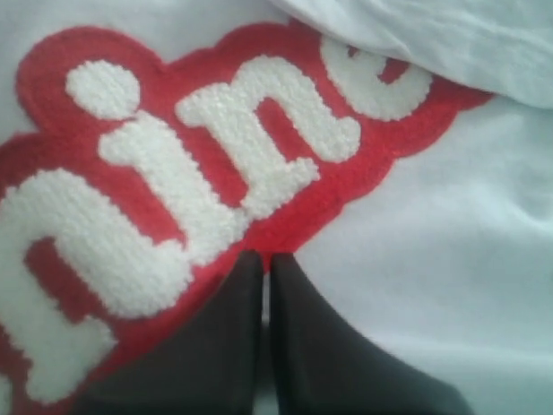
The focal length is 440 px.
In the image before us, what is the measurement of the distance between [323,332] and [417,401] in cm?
2.5

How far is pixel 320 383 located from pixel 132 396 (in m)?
0.023

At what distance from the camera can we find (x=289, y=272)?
0.102 meters

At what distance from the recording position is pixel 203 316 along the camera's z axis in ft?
0.268

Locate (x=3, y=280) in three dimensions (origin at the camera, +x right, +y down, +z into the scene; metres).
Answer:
(-0.065, 0.017, 0.106)

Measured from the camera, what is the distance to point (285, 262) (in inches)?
4.23

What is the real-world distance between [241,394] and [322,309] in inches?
1.31

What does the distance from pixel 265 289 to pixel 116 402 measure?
0.057 metres

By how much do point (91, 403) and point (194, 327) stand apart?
1.07 inches

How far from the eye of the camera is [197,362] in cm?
6.5

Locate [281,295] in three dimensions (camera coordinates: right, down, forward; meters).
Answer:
(0.001, 0.018, 0.090)

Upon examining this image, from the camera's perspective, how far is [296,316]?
82mm

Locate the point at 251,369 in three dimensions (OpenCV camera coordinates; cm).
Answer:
(-0.4, 2.3, 6.5)

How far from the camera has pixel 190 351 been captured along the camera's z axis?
0.225 ft

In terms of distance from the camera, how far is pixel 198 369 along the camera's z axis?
63mm

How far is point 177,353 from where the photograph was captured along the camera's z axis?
0.068 m

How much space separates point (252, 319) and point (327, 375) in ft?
0.077

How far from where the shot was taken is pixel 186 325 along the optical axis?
79 mm
